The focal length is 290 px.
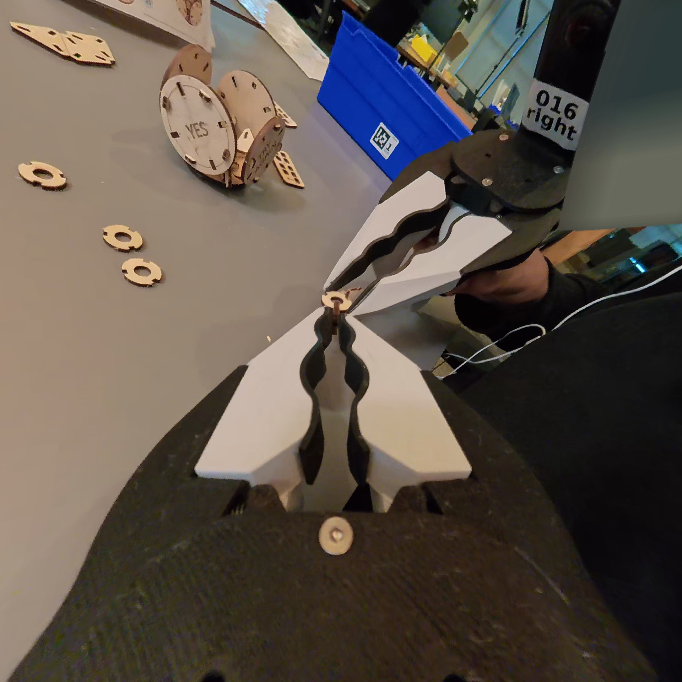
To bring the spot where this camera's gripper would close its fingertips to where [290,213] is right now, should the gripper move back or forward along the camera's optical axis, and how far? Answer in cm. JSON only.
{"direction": "forward", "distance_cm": 10.9}

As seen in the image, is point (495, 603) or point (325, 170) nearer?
point (495, 603)

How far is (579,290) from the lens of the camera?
24.0 cm

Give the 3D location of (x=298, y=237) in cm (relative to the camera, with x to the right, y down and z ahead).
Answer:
(-3.7, -9.0, 25.0)

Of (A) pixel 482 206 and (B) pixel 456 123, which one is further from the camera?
(B) pixel 456 123

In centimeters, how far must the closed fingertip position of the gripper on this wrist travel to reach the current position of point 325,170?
27.8

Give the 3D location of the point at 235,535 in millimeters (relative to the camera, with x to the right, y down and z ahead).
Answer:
(-19, 34, 50)

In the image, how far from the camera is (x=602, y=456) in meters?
0.133

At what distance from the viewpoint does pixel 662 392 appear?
0.448 feet

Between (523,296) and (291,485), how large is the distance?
0.773 ft

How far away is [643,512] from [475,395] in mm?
96

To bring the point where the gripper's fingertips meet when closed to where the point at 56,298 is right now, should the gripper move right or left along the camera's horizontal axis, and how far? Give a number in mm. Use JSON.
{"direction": "left", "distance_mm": 127}

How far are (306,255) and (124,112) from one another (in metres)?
0.163

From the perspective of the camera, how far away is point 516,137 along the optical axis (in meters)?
0.180

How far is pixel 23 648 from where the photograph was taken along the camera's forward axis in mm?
81

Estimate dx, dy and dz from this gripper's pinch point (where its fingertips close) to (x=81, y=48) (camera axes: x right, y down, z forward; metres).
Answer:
(-0.194, -0.204, 0.061)

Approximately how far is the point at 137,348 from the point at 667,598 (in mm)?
226

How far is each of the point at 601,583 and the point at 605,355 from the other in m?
0.116

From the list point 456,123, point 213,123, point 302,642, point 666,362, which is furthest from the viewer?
point 456,123

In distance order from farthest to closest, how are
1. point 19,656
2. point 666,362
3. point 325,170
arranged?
point 325,170 → point 666,362 → point 19,656

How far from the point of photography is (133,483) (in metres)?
0.062

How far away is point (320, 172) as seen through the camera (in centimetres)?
34.0

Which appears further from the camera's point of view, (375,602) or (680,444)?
(680,444)

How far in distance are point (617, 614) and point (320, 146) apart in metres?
0.467

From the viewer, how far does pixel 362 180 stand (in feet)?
1.305

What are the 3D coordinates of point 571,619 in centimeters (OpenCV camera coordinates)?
(3.3, 4.0, 4.1)

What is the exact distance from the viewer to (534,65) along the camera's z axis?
444.5 centimetres
